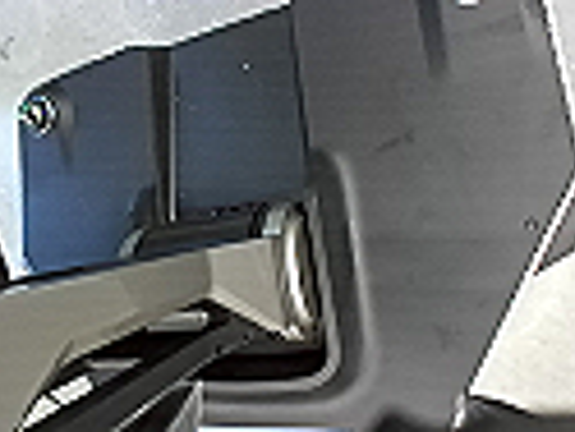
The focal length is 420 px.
(1) Distance from camera: which is greater, the point at (232, 301) or the point at (172, 181)?
Solution: The point at (172, 181).
(2) What depth does the camera see the point at (305, 34) at?
Solution: 17.1 in.
(3) Depth-wise, which is further back, the point at (250, 218) or the point at (121, 75)?
Solution: The point at (121, 75).
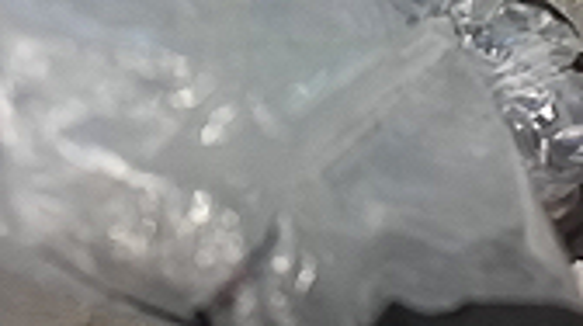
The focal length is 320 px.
(4) What depth does the camera see the point at (473, 303) at?
Solution: 3.1 in.
